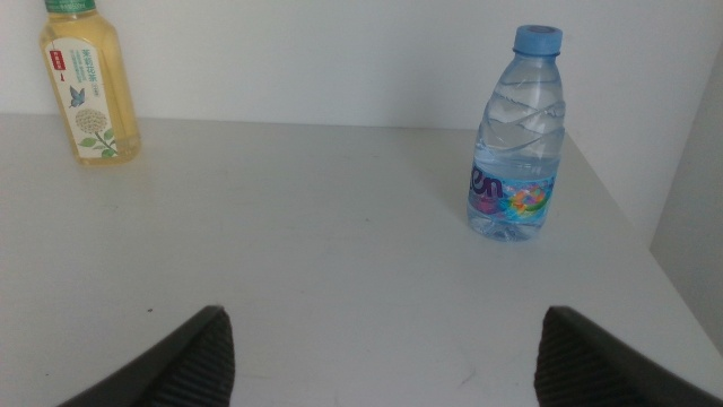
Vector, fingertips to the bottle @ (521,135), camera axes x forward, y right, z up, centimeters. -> (26.3, 11.2, 8.2)
